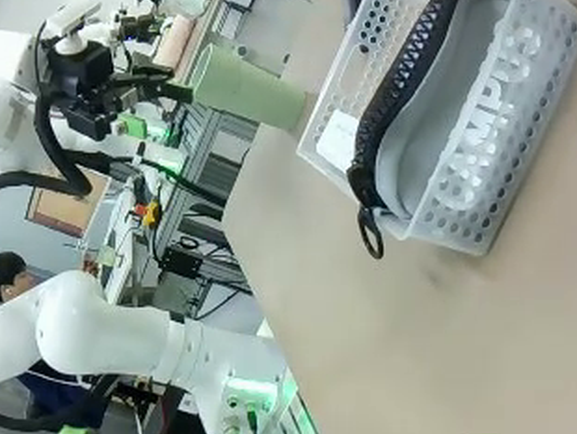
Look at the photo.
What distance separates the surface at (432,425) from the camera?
457 millimeters
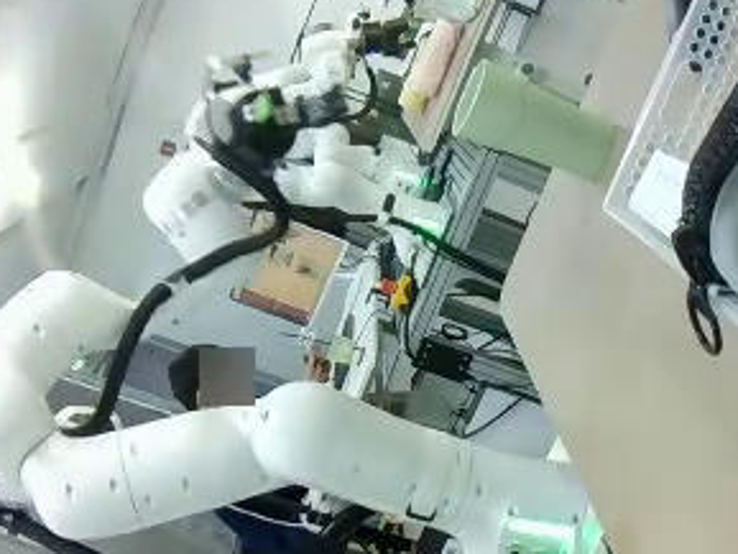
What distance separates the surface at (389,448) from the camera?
975 millimeters
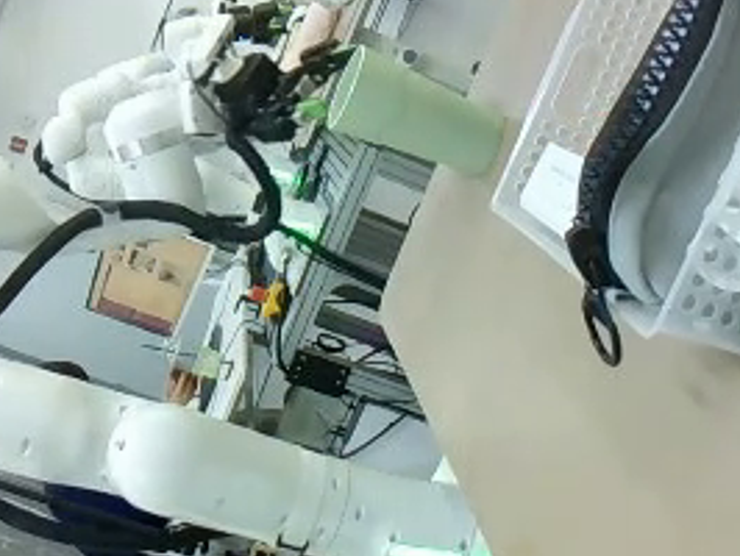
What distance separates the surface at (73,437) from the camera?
922 millimeters
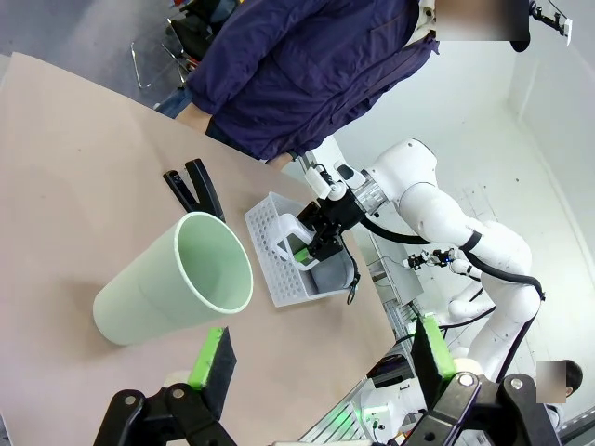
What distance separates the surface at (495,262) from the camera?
549 millimeters
